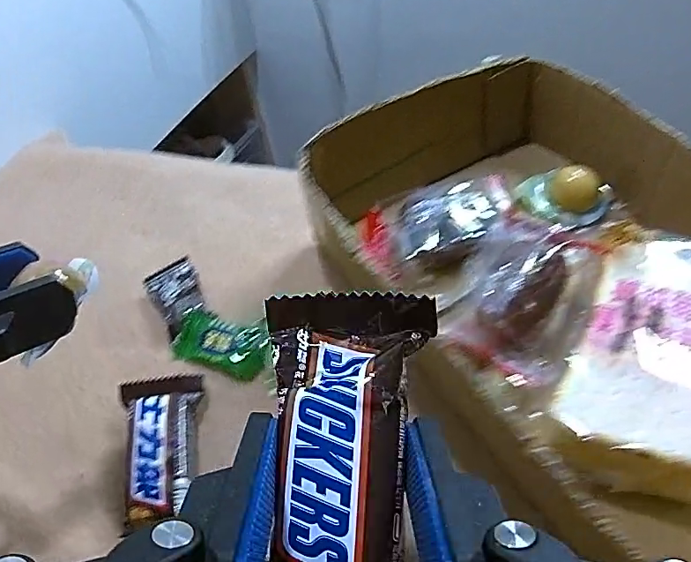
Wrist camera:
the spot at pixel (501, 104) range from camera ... 30.7 cm
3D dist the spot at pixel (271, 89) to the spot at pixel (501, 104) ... 58.5 cm
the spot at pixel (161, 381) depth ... 24.0 cm
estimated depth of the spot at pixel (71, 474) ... 22.5 cm
